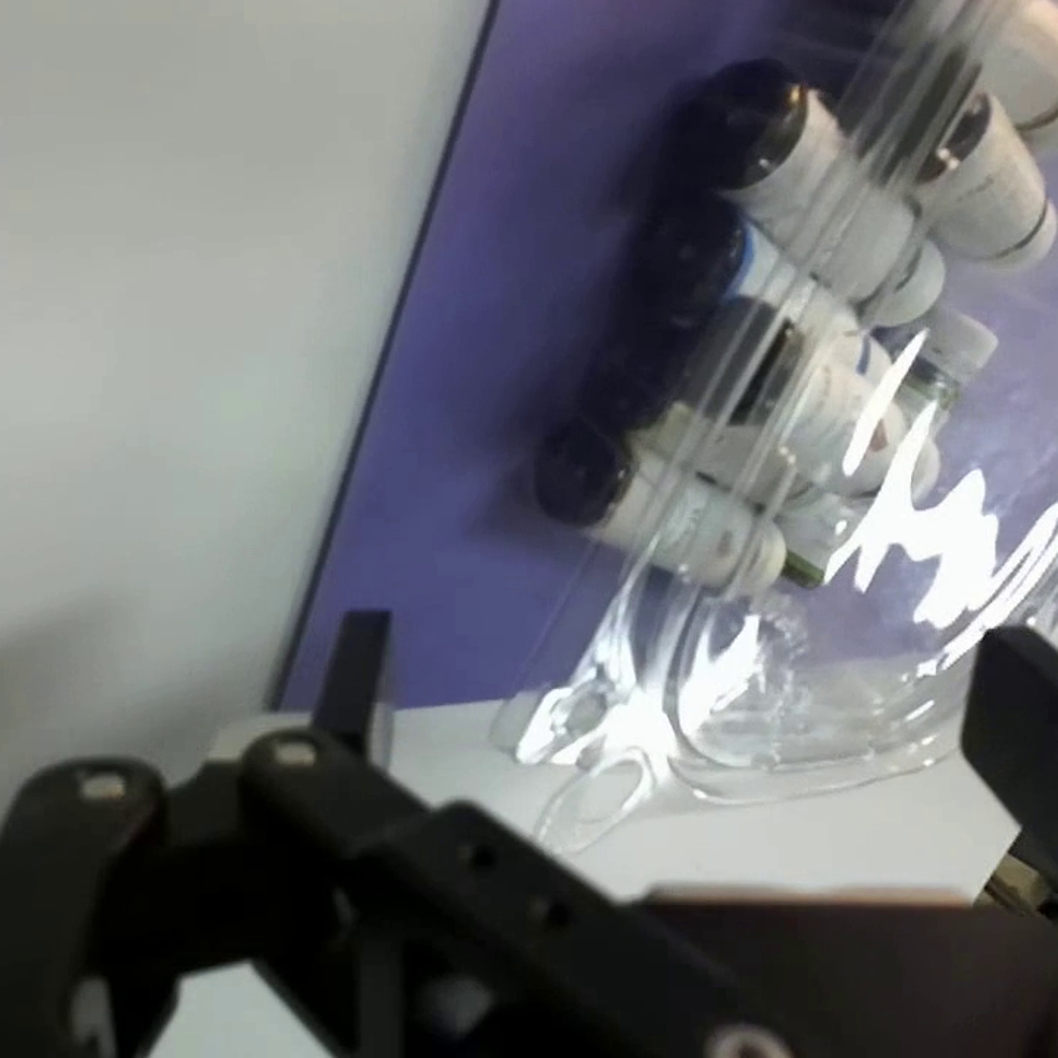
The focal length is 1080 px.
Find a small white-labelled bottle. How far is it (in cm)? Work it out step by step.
Position in the image: (985, 203)
Endpoints: (930, 225), (1034, 160)
Span in the image = sqrt((1034 - 930)^2 + (225 - 160)^2) = 123 px
Real span ≈ 2.6 cm
Depth = focal length * real span / span in the image = 1080 * 2.6 / 123 = 22.8 cm
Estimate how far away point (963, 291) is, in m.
0.275
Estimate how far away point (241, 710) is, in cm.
23.8
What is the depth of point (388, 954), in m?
0.096
